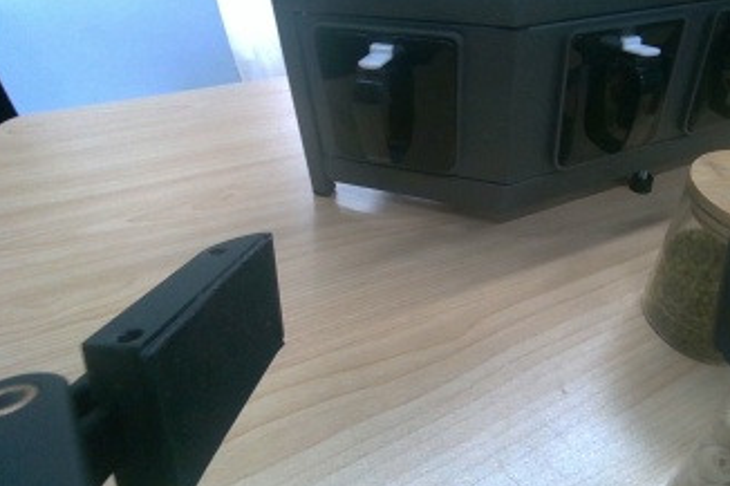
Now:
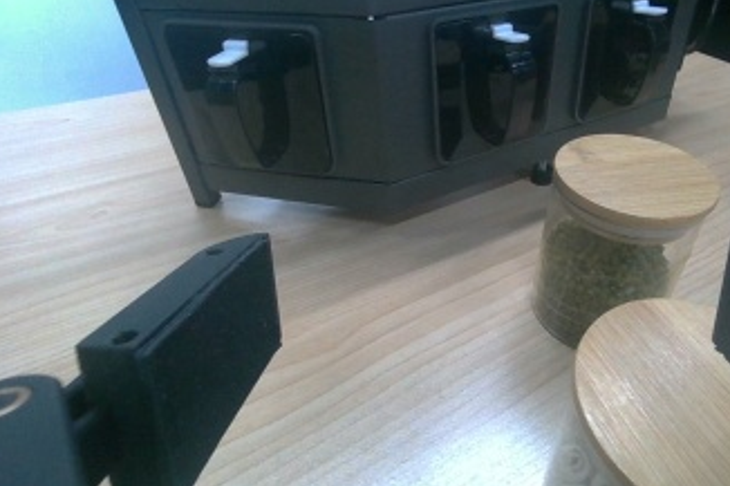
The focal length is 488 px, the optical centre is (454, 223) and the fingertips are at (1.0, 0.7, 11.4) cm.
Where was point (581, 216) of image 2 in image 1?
[719, 230]
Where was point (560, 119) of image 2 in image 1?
[668, 130]
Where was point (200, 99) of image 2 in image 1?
[338, 96]
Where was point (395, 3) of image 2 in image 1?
[538, 15]
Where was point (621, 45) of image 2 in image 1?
out of view
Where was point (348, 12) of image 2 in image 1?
[493, 22]
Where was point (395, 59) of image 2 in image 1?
[529, 67]
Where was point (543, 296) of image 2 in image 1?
[659, 303]
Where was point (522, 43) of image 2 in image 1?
[654, 57]
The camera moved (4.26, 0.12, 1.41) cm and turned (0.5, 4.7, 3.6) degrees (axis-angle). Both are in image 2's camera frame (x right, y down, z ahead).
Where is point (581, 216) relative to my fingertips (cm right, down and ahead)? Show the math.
In image 1: (719, 230)
Lens distortion: small
Corrected for the turn = (719, 230) rotated by (-0.5, -4.7, -3.6) degrees = (669, 219)
Disparity in x = 669 − 581 = 88 px
Pixels from centre = 669 − 454 = 215 px
Depth = (focal length × move right − pixels from centre × move ahead) / disparity = (488 × 4.26 − 215 × 1.41) / 88 = (2078.88 − 303.15) / 88 = 1775.73 / 88 = 20.2 cm
Right of the camera = (x − centre x) × depth / focal length = (581 − 454) × 20.2 / 488 = 5.3 cm
Down from the camera = (y − centre y) × depth / focal length = (216 − 223) × 20.2 / 488 = -0.3 cm
From the fingertips = (right, down, depth) − fingertips = (5.3, -0.3, 20.2) − (1.0, 0.7, 11.4) = (4.3, -1.0, 8.8) cm
Would the fingertips close on that exact spot? no
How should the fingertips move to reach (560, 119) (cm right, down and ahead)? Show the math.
In image 1: (668, 130)
Lens distortion: small
Corrected for the turn = (668, 130) rotated by (-0.5, -4.7, -3.6) degrees = (616, 126)
Disparity in x = 616 − 560 = 56 px
Pixels from centre = 616 − 454 = 162 px
Depth = (focal length × move right − pixels from centre × move ahead) / disparity = (488 × 4.26 − 162 × 1.41) / 56 = (2078.88 − 228.42) / 56 = 1850.46 / 56 = 33.0 cm
Right of the camera = (x − centre x) × depth / focal length = (560 − 454) × 33.0 / 488 = 7.2 cm
Down from the camera = (y − centre y) × depth / focal length = (119 − 223) × 33.0 / 488 = -7.0 cm
From the fingertips = (right, down, depth) − fingertips = (7.2, -7.0, 33.0) − (1.0, 0.7, 11.4) = (6.2, -7.7, 21.6) cm
Would the fingertips close on that exact spot? no
